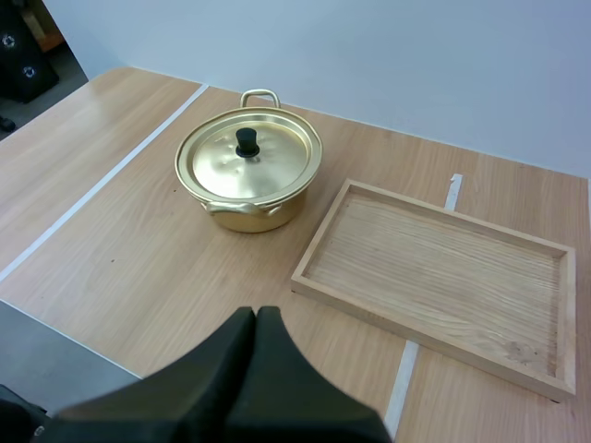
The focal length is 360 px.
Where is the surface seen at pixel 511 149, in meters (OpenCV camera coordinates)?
(0.292, -0.104, 0.486)

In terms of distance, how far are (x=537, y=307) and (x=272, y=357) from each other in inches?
14.53

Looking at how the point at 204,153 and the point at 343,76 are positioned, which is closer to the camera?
the point at 204,153

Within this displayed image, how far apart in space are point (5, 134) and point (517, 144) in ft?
6.937

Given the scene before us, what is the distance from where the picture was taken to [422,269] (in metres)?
0.384

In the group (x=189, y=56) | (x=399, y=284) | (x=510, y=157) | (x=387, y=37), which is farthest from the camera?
(x=189, y=56)

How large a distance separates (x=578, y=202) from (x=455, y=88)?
0.211m

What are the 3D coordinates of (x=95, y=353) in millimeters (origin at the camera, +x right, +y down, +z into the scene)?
(-199, 127, 350)

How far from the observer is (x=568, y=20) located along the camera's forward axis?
359 mm

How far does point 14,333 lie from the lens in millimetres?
1075

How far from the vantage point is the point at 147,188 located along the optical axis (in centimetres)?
48.5

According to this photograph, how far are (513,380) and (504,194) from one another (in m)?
0.241

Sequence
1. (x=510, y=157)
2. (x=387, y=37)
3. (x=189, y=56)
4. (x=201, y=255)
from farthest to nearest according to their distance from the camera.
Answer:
1. (x=189, y=56)
2. (x=510, y=157)
3. (x=387, y=37)
4. (x=201, y=255)

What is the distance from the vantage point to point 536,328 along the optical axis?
1.114 feet

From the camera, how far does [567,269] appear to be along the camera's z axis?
36.0cm

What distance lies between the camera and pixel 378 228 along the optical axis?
1.376 feet

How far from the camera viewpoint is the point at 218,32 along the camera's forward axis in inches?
21.57

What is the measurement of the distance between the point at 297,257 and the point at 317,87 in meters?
0.285

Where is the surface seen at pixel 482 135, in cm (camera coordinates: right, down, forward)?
(25.4, -12.4, 49.0)

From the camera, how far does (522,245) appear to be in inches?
15.47

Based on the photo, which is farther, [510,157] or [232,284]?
[510,157]

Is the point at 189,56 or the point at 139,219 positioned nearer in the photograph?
the point at 139,219

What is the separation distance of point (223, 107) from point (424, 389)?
503 millimetres
